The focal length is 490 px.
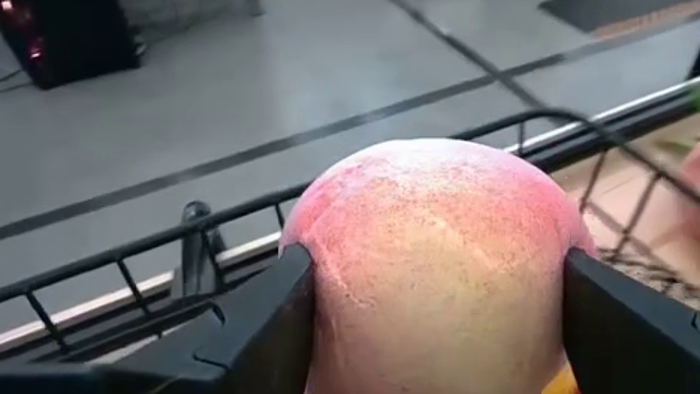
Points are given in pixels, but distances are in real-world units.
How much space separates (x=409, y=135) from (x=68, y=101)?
156.0 centimetres

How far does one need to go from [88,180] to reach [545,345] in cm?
199.8

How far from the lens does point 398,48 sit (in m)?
2.35

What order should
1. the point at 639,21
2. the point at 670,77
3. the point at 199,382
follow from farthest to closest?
the point at 639,21, the point at 670,77, the point at 199,382

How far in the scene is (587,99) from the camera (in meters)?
1.86

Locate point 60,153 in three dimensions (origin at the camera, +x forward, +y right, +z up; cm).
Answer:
(198.8, -111.3, 17.0)

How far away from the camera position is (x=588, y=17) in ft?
7.83

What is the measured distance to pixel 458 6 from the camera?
2.64 meters

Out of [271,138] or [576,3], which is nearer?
[271,138]

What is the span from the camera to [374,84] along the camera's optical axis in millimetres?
2120

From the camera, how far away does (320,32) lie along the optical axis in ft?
8.39

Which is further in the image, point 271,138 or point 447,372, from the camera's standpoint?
point 271,138

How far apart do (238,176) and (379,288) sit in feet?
5.63

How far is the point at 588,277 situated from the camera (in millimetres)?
87

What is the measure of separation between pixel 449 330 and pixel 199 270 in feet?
0.87

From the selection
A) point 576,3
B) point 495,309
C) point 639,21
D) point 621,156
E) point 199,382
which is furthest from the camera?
point 576,3

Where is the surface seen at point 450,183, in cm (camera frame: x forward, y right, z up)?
(10.0, 2.1, 0.3)

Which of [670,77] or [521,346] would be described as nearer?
[521,346]

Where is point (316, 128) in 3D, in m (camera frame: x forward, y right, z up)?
(1.923, -0.126, 0.271)

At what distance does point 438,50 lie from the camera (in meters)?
2.29

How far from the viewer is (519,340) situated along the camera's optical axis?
0.09 metres

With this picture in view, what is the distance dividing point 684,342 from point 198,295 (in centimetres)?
29.3

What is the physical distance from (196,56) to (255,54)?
30.2 cm
